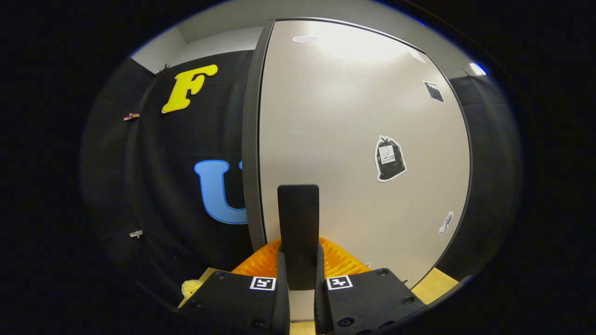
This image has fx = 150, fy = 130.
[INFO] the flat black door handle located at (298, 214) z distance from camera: 4.1 inches
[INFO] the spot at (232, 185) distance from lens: 21.5 inches
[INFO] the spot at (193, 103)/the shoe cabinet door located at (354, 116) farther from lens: the spot at (193, 103)
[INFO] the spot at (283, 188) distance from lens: 4.0 inches
